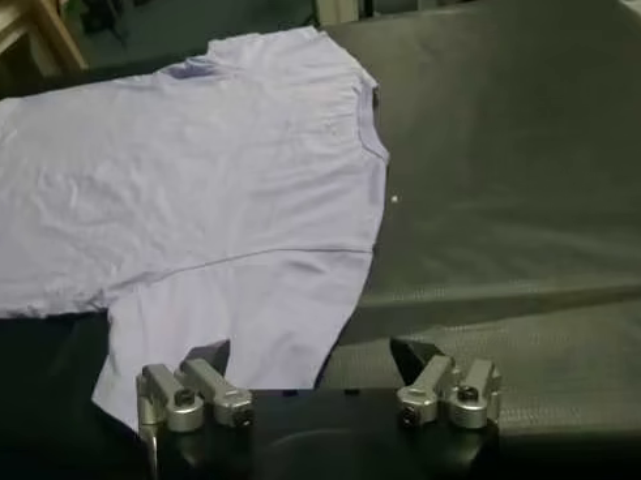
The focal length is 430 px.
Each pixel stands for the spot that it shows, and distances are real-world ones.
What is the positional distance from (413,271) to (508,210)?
10.5 cm

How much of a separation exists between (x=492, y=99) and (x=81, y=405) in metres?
0.50

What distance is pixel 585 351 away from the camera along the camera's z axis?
10.82 inches

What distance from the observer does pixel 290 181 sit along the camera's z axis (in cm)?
42.7

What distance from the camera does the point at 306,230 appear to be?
1.240 feet

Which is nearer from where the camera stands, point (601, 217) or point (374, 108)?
point (601, 217)

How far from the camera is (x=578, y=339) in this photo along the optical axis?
0.28 metres

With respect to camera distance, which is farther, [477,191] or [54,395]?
[477,191]

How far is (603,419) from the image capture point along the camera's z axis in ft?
0.80

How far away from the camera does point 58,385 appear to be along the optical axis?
29.9 centimetres

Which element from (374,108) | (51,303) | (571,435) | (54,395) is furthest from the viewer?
(374,108)

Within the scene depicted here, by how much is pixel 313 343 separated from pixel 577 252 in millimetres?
208

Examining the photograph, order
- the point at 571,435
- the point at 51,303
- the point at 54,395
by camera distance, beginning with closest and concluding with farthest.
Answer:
the point at 571,435 < the point at 54,395 < the point at 51,303

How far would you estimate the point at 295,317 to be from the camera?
0.31 m

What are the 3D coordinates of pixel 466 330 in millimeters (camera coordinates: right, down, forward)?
(97, 61, 294)

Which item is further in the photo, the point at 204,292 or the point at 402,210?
the point at 402,210

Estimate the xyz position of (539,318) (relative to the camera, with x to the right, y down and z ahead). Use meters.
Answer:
(0.145, 0.053, 0.294)

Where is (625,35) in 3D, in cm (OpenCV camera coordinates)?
(37.3, -25.0, 55.5)

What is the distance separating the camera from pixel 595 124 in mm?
441

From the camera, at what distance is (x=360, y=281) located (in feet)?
1.10

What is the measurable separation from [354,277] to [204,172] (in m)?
0.21

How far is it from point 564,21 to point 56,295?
28.01 inches

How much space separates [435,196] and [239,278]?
7.48 inches
